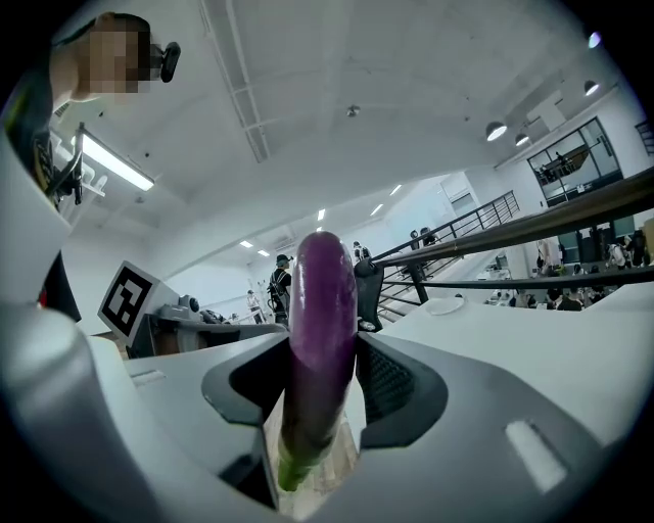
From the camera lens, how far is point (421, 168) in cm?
291.0

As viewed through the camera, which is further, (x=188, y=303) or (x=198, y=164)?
(x=198, y=164)

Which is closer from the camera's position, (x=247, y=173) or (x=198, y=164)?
(x=198, y=164)

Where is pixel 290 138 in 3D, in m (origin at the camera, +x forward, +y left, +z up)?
(2.392, 0.668, 2.245)

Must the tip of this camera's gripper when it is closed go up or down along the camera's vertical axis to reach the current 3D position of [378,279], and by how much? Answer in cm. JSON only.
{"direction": "down", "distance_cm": 12.6}

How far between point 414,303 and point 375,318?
34.9cm

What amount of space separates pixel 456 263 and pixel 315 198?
3504 mm

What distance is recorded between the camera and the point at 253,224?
96.75 inches

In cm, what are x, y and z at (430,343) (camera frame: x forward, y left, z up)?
(43.2, -35.6, -29.0)

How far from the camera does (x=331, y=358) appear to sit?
7.4 cm

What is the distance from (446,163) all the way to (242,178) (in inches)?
186.82

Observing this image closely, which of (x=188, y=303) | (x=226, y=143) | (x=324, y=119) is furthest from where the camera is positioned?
(x=324, y=119)

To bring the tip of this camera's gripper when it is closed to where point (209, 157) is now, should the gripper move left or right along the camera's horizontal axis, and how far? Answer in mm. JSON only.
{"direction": "left", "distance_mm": 1905}

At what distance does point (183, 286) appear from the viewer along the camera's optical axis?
327.8cm

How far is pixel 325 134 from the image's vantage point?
255.6cm

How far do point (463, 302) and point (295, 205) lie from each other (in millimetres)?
2585

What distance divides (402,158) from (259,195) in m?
3.027

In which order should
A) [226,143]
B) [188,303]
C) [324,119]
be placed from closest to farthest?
[188,303] < [226,143] < [324,119]

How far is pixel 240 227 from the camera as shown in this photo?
242.4 cm

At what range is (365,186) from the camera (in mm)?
2743

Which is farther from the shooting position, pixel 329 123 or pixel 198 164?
pixel 329 123

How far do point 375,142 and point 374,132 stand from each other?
26.7cm

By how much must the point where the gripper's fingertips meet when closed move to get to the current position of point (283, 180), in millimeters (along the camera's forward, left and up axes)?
(2414, 763, 1464)

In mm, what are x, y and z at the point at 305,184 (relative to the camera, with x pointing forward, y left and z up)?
(2573, 388, 1337)

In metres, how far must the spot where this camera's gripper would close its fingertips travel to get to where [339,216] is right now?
5.861

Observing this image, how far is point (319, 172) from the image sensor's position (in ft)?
8.521

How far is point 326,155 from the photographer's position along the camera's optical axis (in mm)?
2593
